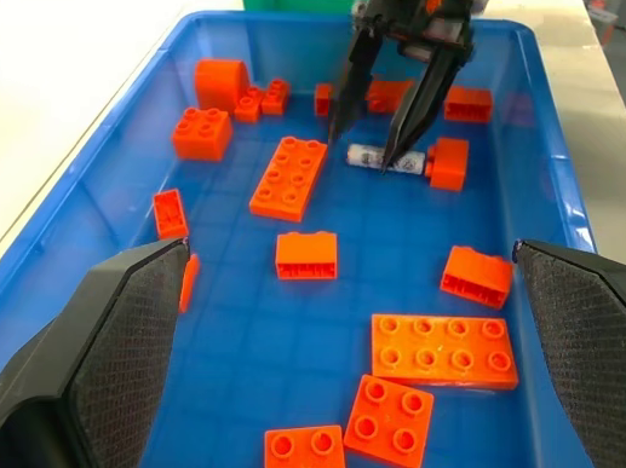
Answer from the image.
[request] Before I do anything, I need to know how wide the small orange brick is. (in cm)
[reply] roughly 2.3 centimetres
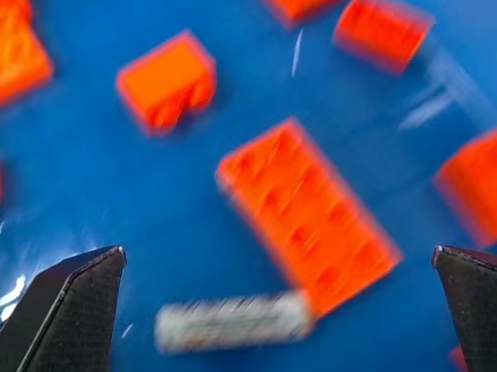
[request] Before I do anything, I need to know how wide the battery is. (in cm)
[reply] roughly 1.6 centimetres
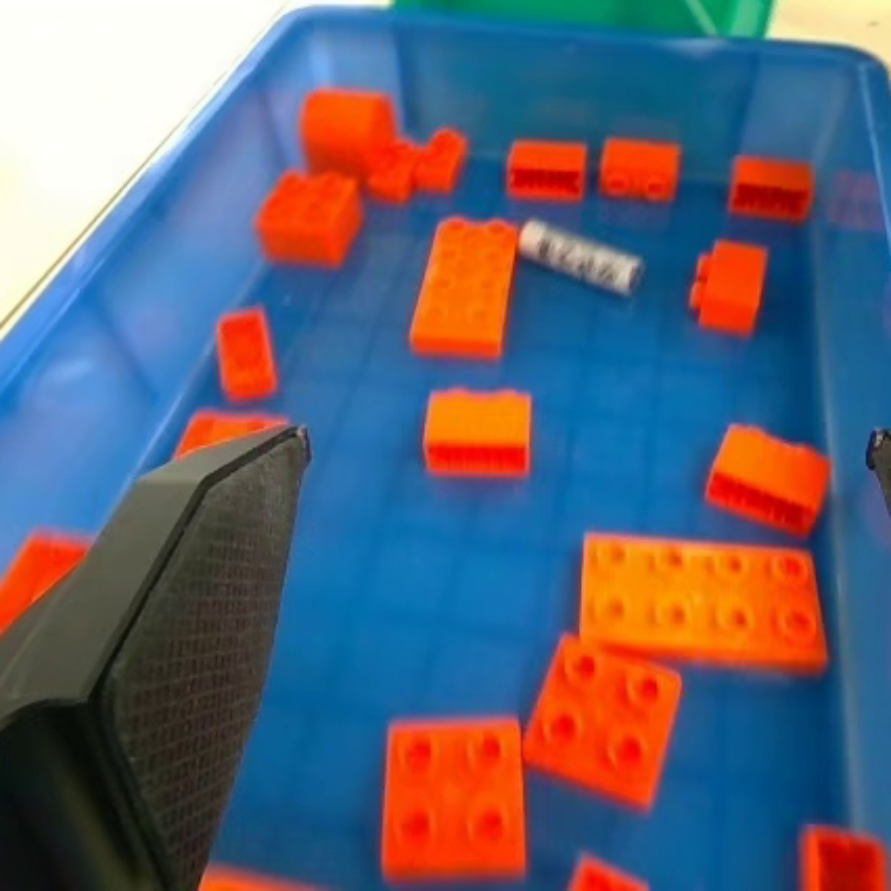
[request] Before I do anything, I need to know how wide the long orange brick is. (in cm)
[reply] roughly 3.0 centimetres
